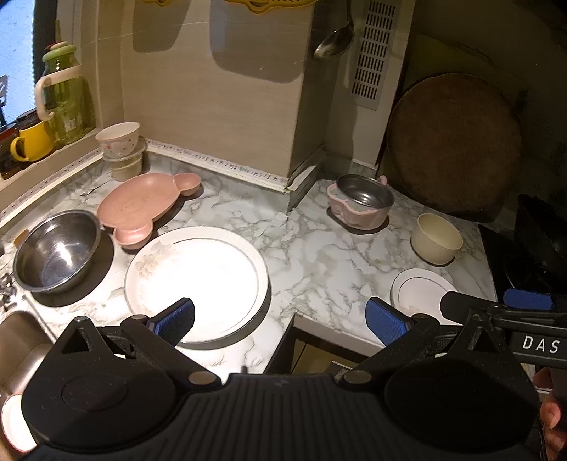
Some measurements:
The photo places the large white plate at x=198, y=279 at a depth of 38 centimetres.
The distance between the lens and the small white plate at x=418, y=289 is 42 centimetres.
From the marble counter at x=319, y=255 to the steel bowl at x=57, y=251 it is 50 centimetres.
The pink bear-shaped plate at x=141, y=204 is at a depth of 51 centimetres.
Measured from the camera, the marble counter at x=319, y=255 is 46 centimetres away.
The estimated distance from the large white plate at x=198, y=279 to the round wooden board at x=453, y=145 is 63 centimetres.
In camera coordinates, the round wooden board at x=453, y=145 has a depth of 52 centimetres.
